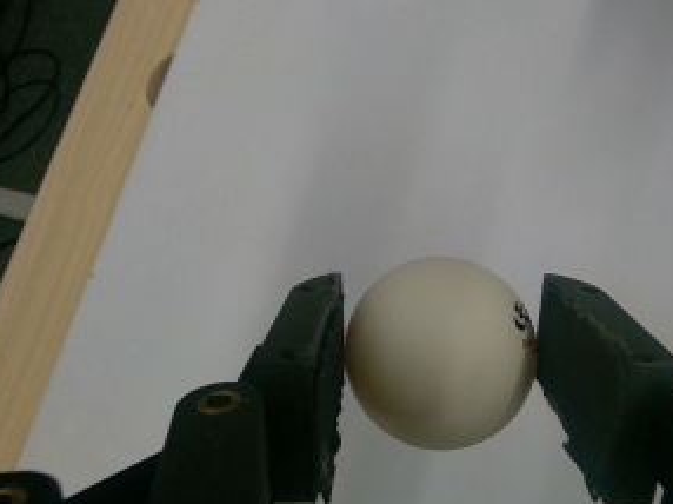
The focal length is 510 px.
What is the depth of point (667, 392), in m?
0.070
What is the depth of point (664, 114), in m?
0.259
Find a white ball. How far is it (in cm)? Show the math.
Pixel: (441, 352)
Edges: (441, 257), (441, 448)
Size in pixels = 448 - 257 = 191 px
Physical size ≈ 3.4 cm
Depth = focal length · physical size / size in pixels = 510 · 3.4 / 191 = 9.1 cm
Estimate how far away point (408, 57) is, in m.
0.310
